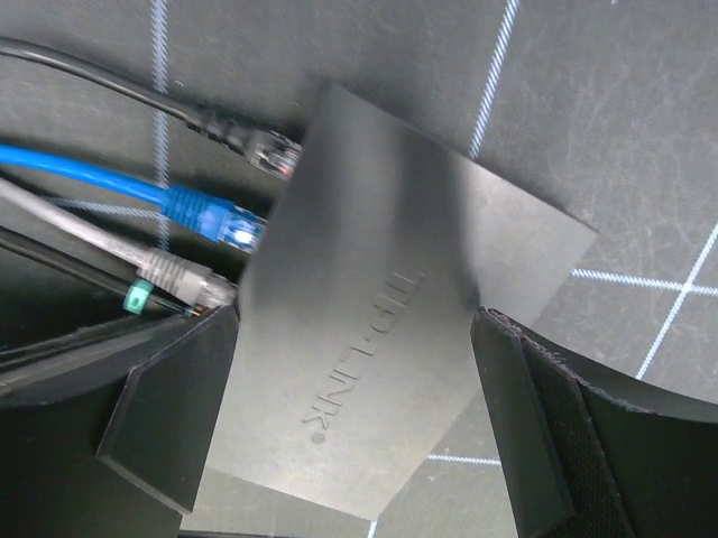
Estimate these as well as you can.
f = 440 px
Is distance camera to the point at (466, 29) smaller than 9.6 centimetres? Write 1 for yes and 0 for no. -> 0
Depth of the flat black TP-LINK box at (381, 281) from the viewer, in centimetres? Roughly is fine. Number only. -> 15
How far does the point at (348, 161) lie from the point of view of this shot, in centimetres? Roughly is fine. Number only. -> 13
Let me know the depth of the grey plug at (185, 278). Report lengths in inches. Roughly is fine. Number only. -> 6
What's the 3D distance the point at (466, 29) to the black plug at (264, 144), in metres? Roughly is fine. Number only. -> 0.07
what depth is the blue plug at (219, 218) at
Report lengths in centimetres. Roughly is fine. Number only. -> 15
